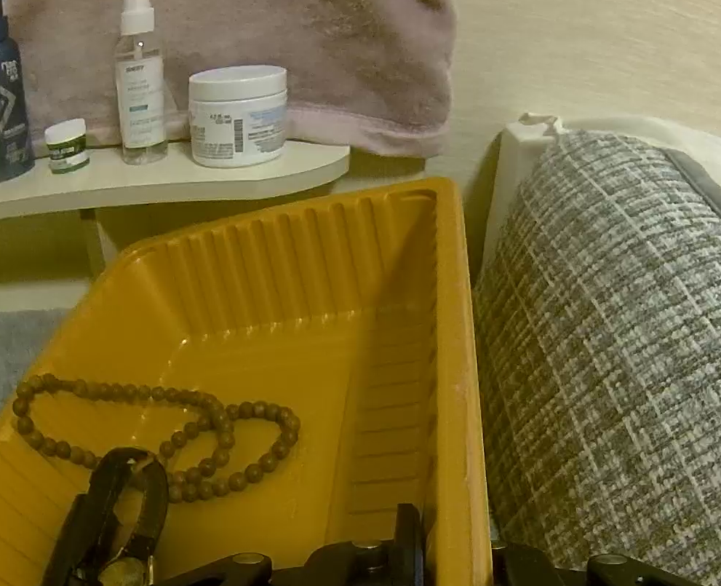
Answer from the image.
distance camera to the surface at column 21, row 516 - 17.0 cm
camera depth of the surface at column 344, row 44 - 33.0 cm
range to the surface at column 49, row 483 - 19.2 cm
camera proximity the surface at column 510, row 448 vs the surface at column 711, row 10 - the surface at column 510, row 448
